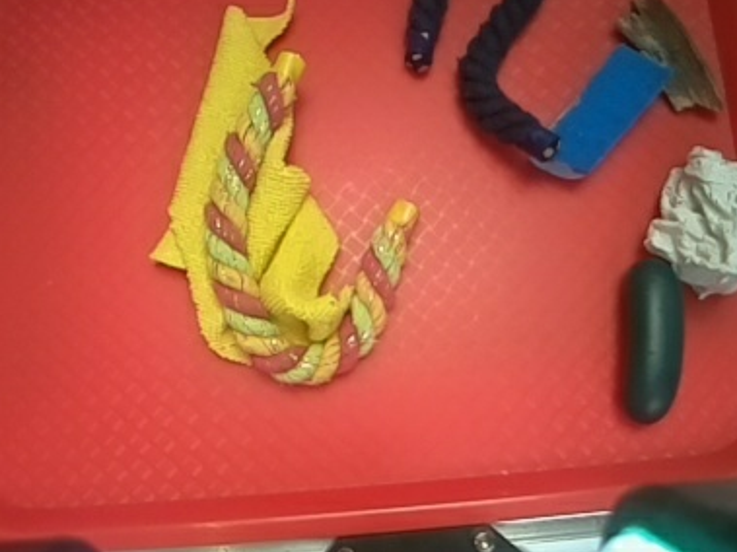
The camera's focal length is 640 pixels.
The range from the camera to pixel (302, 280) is 0.291 meters.
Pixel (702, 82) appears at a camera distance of 0.322 meters.
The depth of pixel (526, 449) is 0.288 meters.
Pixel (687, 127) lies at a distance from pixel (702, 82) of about 0.024 meters.
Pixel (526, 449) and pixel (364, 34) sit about 0.216 meters from each other.
